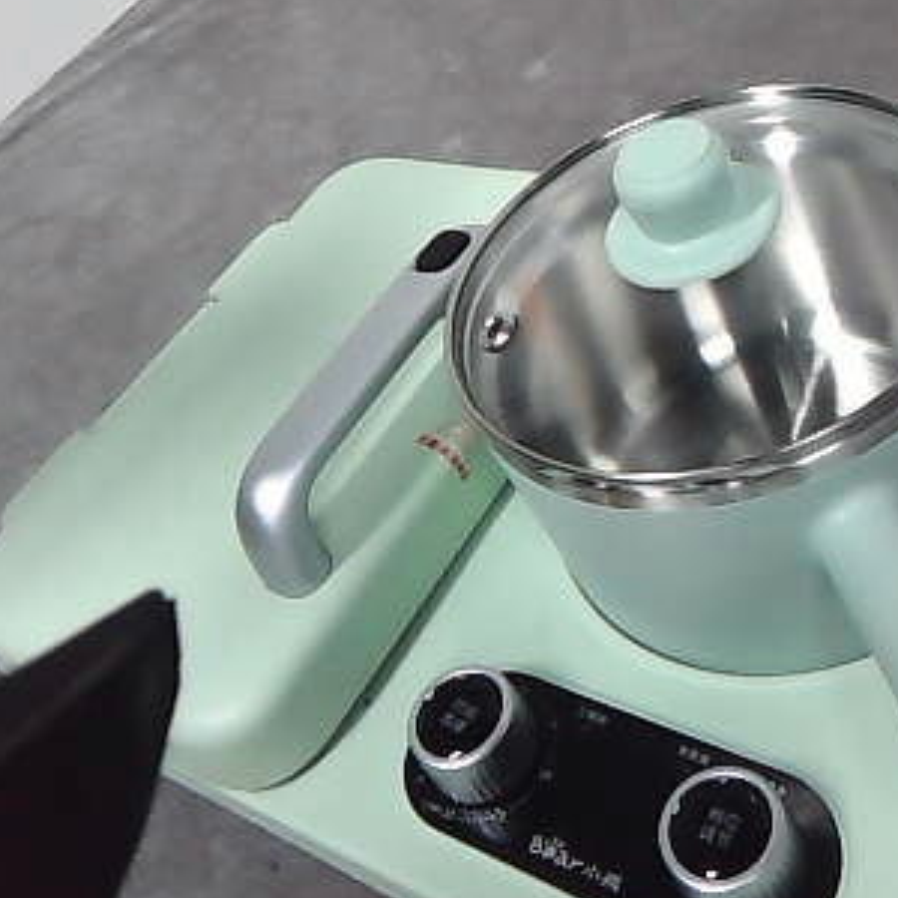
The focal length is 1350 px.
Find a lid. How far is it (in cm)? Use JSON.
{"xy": [758, 273], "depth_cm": 34.7}
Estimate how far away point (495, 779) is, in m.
0.375
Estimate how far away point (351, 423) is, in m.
0.422
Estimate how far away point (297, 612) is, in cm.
41.2
